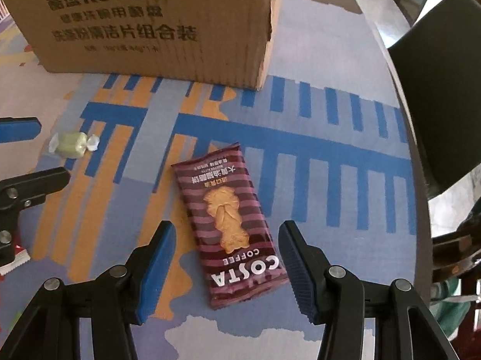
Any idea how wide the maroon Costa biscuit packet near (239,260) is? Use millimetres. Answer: 40 millimetres
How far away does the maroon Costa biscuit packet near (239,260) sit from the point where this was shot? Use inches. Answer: 4.8 inches
